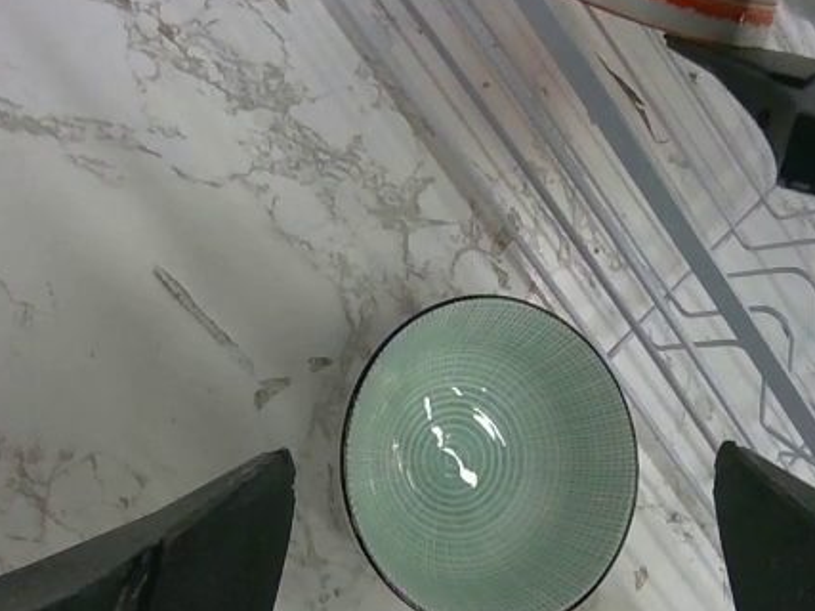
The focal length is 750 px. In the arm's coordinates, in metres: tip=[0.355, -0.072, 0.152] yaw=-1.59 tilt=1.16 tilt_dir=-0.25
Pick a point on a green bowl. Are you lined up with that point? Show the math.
Green bowl: at (491, 449)
Where the gripper would land if it went straight down: (322, 504)
Error right in the picture: about 0.064 m
Error up in the picture: about 0.022 m
Picture right, in the arm's axes = (cos(yaw), sin(yaw)) = (cos(-1.59), sin(-1.59)) = (-0.019, -1.000)
Picture up, in the arm's axes = (-sin(yaw), cos(yaw)) = (1.000, -0.019)
Move = error right * picture right + error up * picture up = 0.064 * (-0.019, -1.000) + 0.022 * (1.000, -0.019) = (0.021, -0.064) m
New position = tip + move = (0.355, -0.072) + (0.021, -0.064) = (0.376, -0.136) m
Length of the move = sqrt(0.021^2 + (-0.064)^2) = 0.067 m
Lined up (within 0.02 m)? 0.067 >= 0.02, so no
